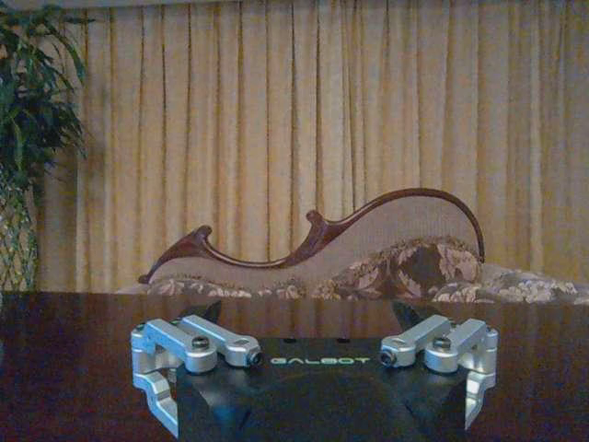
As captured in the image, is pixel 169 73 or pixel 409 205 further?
pixel 169 73

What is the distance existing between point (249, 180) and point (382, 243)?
40.55 inches

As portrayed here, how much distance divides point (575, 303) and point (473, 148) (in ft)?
4.83

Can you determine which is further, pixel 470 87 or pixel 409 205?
pixel 470 87

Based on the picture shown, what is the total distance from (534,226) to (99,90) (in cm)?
294.7

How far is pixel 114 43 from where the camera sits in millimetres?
2429

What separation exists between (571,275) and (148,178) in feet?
9.05

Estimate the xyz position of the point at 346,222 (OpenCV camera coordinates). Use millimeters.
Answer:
(278, -5, 1802)

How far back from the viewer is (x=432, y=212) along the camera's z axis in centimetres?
171.3

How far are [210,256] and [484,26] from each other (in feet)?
7.13

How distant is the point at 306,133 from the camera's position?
7.501 feet

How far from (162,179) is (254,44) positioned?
1.07 meters

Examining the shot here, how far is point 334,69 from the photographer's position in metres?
2.26

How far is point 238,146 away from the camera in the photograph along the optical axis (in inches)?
92.53

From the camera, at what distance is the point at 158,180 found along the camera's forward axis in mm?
2431

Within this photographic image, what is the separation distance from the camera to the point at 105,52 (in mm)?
2434

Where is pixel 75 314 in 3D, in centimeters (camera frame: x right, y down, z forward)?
(-31.7, 13.4, 52.4)

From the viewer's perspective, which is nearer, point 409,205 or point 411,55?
point 409,205

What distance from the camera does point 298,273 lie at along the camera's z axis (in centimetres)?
175.6

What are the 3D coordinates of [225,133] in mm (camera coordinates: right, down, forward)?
(-425, -586, 2357)

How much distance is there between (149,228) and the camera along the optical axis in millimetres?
2453
